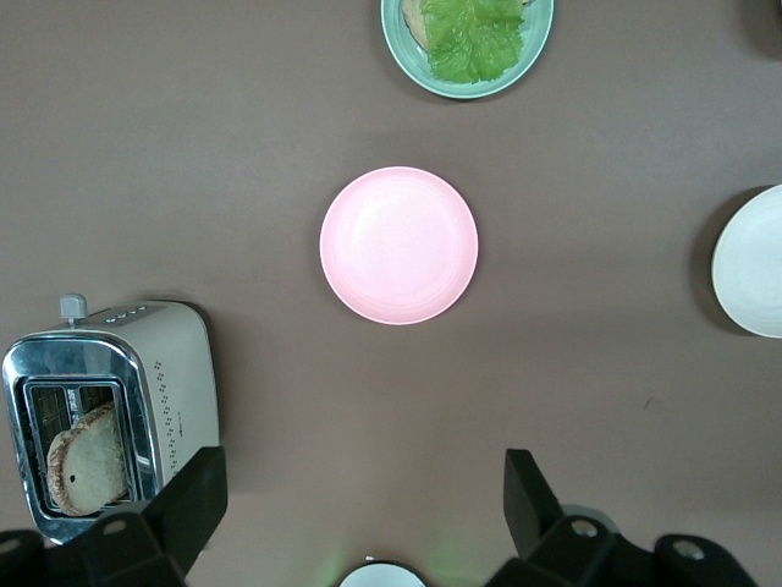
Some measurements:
* **fingertip-to-cream toaster seen at (137, 355) distance (millimeters):** 416
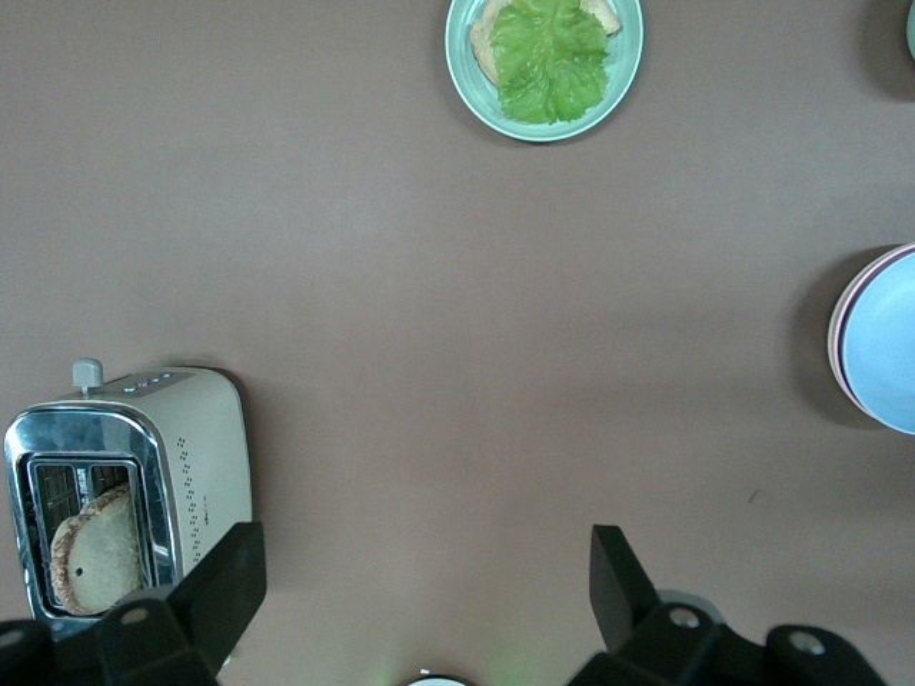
* **fingertip-to-cream toaster seen at (153, 436) distance (millimeters):** 425
